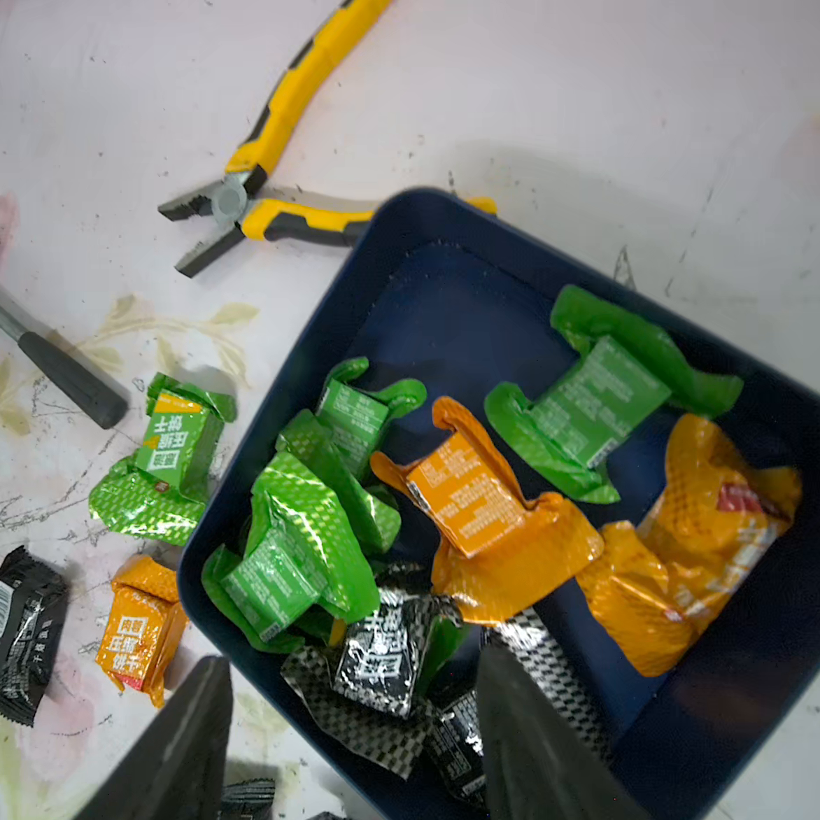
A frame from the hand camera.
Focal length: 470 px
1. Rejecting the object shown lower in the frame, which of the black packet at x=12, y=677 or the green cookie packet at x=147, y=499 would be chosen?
The green cookie packet.
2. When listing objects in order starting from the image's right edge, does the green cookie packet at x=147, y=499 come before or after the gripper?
After.
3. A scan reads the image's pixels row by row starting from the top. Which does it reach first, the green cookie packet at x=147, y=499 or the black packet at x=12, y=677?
The green cookie packet.
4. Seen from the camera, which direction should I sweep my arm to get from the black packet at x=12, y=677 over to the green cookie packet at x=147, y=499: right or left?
Right.
